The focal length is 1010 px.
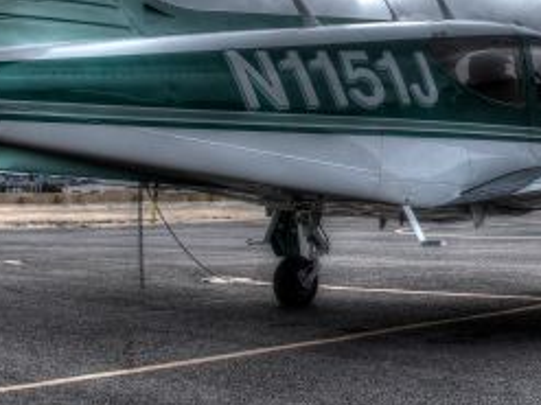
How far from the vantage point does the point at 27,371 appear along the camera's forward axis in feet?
25.1

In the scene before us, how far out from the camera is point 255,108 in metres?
8.00

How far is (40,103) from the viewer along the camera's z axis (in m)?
7.25

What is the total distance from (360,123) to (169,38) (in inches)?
69.4

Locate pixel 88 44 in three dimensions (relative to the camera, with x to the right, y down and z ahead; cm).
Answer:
(-131, -116, 755)

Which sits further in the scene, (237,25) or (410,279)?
(410,279)

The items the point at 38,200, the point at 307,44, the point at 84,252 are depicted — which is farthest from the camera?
the point at 38,200

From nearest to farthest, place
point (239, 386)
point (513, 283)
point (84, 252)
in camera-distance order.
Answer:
point (239, 386) < point (513, 283) < point (84, 252)

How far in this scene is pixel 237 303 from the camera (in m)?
11.6

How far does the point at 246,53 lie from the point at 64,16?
1.38m

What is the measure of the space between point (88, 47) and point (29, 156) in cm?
88

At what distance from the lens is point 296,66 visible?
8.14 metres

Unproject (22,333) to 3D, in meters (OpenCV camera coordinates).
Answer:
(-2.20, 1.17, 9.70)

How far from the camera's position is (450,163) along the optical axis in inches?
353

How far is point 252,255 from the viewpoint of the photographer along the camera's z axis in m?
20.5

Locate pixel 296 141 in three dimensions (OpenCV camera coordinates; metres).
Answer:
(0.22, -0.50, 8.22)

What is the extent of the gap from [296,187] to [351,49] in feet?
4.10

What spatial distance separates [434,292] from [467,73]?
13.1 feet

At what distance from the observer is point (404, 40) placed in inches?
344

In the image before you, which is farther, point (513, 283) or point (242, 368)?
point (513, 283)

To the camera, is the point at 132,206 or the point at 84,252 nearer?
the point at 84,252

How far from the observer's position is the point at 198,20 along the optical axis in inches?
326

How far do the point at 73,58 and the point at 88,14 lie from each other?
1.91ft
